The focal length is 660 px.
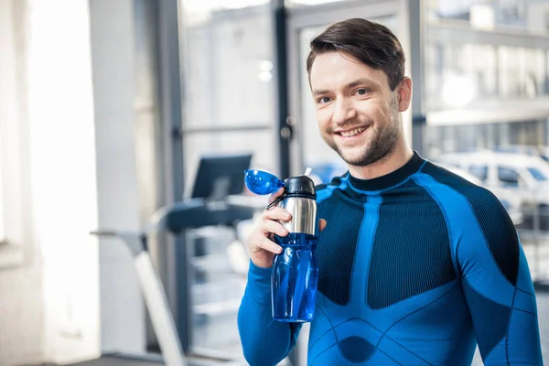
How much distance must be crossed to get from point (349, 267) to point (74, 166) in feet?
9.13

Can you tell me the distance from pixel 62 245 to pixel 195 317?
1.12 meters

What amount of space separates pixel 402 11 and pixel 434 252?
214 cm

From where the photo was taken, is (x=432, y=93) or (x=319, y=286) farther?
(x=432, y=93)

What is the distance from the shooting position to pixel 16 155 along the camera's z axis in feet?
11.8

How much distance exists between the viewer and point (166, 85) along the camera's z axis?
166 inches

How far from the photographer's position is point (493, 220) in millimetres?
1050

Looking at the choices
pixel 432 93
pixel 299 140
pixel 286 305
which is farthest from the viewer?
pixel 299 140

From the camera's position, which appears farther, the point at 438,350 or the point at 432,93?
the point at 432,93

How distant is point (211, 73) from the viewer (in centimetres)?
426

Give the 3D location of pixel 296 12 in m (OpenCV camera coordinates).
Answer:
(0.12, -0.90, 3.51)

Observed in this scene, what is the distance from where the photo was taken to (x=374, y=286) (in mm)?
1143

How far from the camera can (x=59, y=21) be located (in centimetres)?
360

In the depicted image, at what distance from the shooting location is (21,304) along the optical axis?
3633 millimetres

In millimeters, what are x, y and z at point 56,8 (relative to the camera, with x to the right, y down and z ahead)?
(-1180, -943, 3594)

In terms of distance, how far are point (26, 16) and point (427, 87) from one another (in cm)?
216

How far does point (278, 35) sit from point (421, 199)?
8.38ft

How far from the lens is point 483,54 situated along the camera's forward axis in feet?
9.60

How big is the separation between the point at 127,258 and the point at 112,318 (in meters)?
0.36

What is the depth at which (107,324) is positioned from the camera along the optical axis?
3.80m

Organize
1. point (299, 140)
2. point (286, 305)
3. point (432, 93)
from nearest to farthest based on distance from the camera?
point (286, 305) → point (432, 93) → point (299, 140)

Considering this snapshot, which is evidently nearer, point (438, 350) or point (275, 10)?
point (438, 350)

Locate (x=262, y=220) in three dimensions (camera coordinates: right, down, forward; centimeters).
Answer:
(-2, 6, 105)
